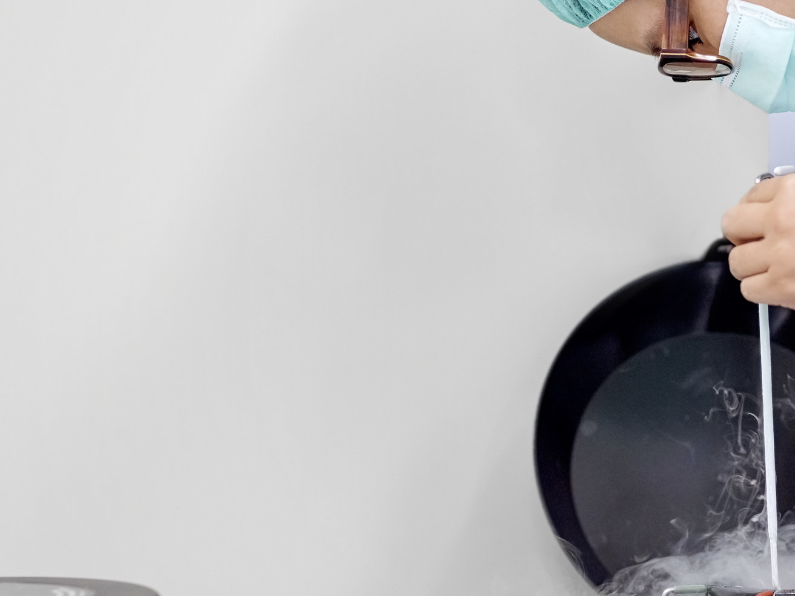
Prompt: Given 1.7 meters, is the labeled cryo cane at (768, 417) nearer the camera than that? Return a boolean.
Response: True

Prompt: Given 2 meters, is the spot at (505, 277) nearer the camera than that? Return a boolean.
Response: True

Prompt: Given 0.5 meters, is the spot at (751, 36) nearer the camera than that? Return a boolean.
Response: False

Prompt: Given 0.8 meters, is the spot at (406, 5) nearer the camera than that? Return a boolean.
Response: False

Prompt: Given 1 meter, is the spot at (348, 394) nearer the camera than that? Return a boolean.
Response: False

